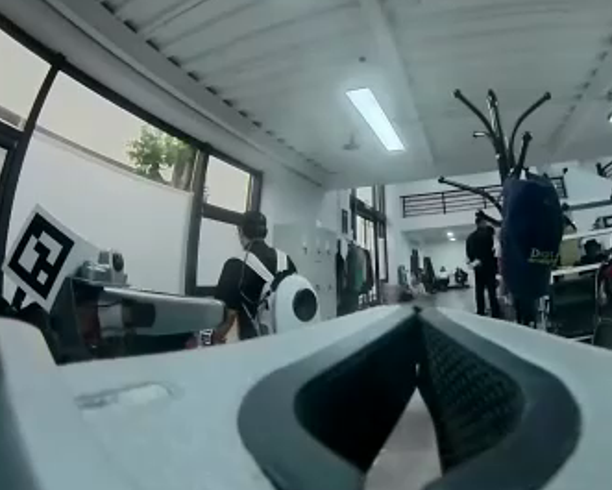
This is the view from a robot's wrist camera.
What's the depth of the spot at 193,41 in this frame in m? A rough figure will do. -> 1.8 m.
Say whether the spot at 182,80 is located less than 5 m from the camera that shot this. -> yes
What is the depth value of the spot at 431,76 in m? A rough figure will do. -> 1.8 m or so.
